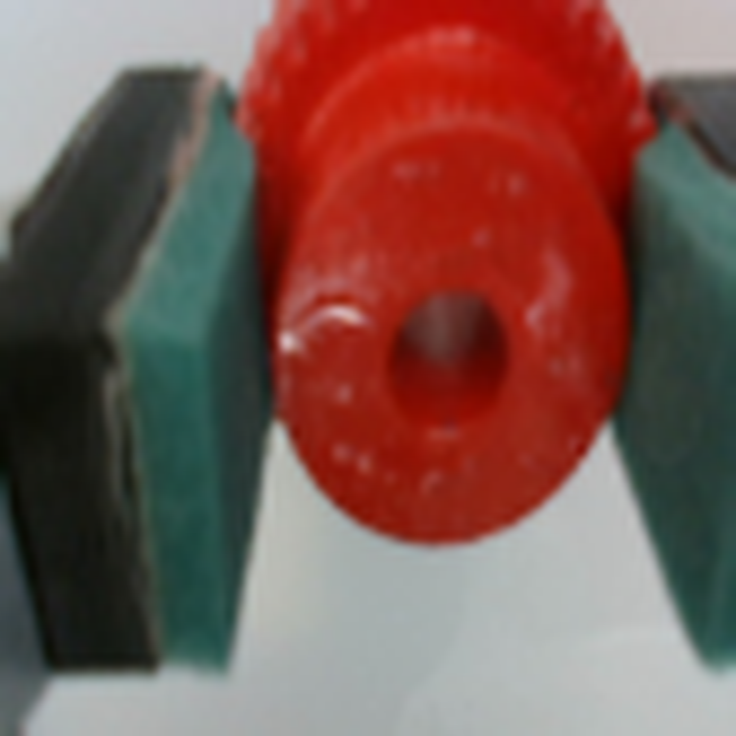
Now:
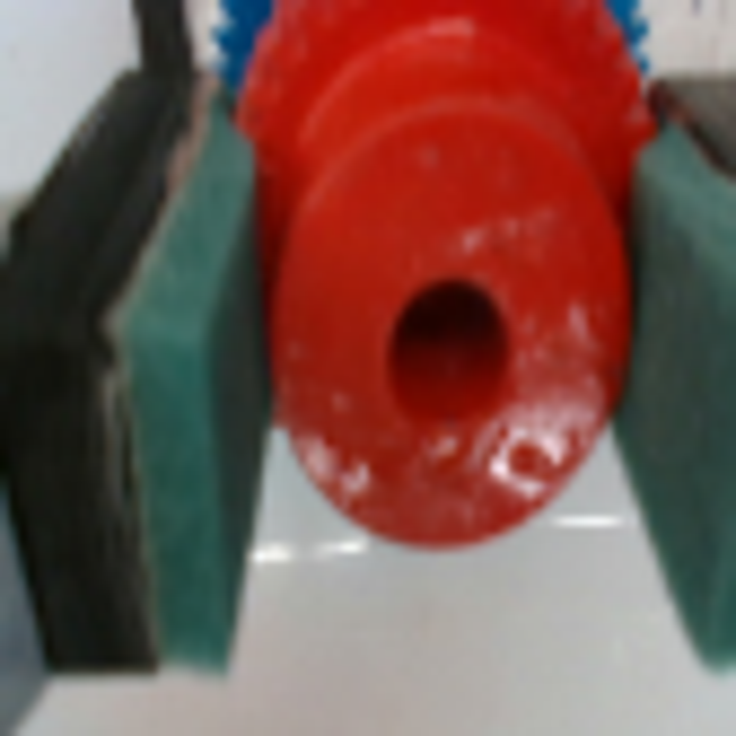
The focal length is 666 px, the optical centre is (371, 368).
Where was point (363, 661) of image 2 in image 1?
out of view
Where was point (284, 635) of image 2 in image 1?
out of view
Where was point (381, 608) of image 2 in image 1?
out of view
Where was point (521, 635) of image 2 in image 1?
out of view
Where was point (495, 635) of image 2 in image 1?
out of view
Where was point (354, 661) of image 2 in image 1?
out of view
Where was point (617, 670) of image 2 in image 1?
out of view
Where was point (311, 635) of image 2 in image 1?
out of view
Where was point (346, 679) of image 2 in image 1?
out of view
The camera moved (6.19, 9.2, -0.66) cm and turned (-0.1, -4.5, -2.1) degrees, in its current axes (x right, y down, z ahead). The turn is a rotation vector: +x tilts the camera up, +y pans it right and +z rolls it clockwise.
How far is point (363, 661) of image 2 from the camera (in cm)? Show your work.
Same point in image 1: out of view, so can't triangulate
Depth by eye ≈ 40.7 cm
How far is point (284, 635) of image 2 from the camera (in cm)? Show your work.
Same point in image 1: out of view, so can't triangulate
Depth by eye ≈ 39.9 cm
